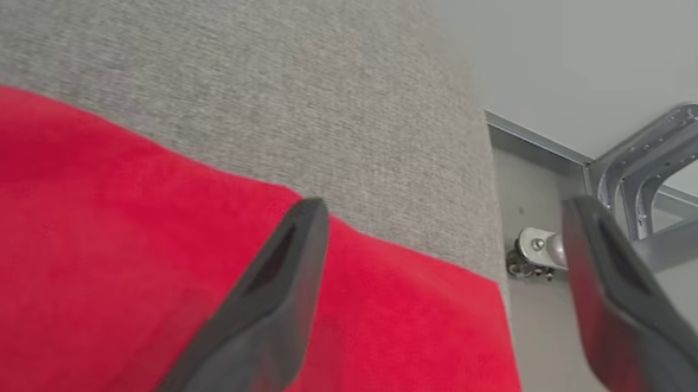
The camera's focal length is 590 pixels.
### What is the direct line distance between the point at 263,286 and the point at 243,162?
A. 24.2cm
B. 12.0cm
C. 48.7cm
B

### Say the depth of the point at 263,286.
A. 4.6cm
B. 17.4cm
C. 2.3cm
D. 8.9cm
D

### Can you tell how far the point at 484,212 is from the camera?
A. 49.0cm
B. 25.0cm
B

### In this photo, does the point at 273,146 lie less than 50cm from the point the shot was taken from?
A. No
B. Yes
B

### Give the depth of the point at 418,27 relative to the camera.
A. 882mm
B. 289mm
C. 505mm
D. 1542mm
B

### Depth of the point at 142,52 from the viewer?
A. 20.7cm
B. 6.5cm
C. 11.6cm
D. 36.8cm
A

